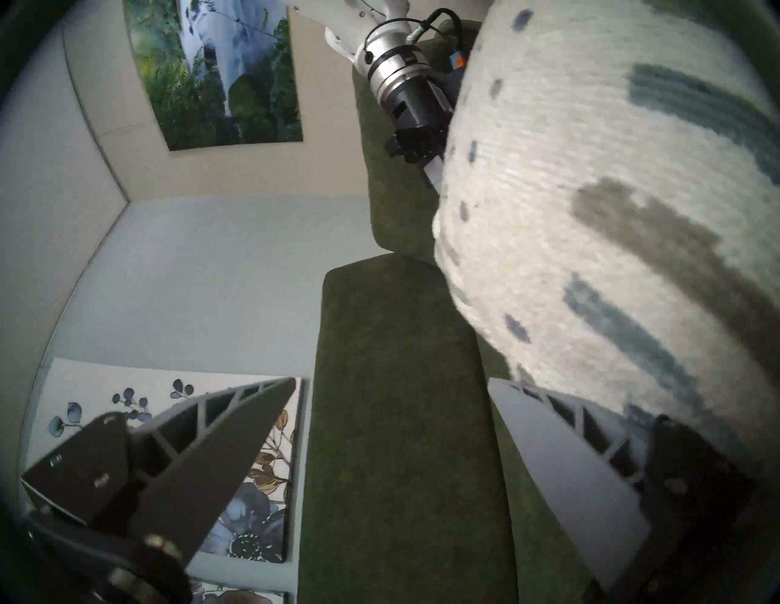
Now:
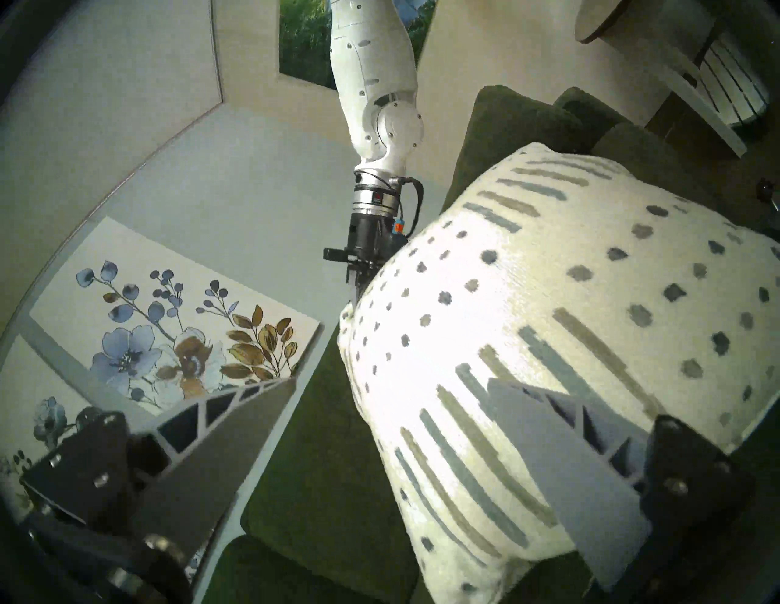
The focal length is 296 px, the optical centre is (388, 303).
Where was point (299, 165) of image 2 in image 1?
[223, 231]
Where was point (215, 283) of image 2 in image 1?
[177, 383]
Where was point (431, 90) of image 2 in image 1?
[318, 106]
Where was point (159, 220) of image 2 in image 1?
[105, 342]
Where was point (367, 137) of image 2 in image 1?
moved
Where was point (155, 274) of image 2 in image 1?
[117, 398]
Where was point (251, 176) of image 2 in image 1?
[178, 261]
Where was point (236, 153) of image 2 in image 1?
[157, 245]
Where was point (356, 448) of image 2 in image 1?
[387, 501]
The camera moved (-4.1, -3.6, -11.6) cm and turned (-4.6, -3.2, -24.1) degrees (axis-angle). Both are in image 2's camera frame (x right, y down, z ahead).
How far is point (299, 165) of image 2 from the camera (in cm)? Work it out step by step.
Same point in image 1: (223, 231)
Lens distortion: too large to triangulate
Depth by eye ≈ 169.4 cm
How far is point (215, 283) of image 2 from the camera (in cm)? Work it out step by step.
Same point in image 1: (177, 383)
Lens distortion: too large to triangulate
Depth by eye ≈ 122.0 cm
